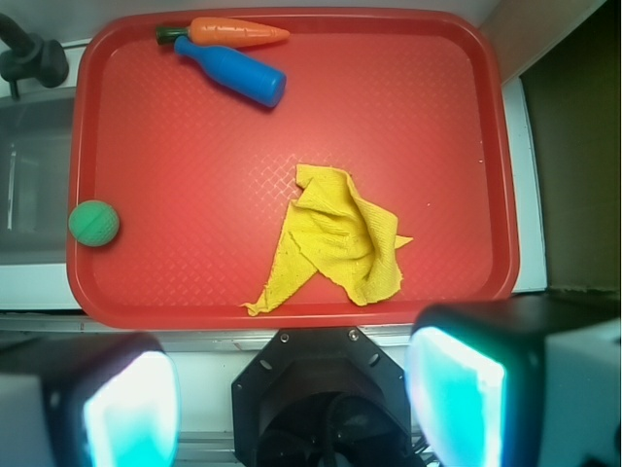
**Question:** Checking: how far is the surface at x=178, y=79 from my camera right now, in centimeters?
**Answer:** 30.4

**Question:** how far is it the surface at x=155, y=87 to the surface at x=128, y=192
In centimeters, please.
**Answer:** 10.6

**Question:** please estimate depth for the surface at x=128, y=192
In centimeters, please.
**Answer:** 29.5

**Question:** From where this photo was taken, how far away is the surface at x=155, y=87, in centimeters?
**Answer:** 30.3

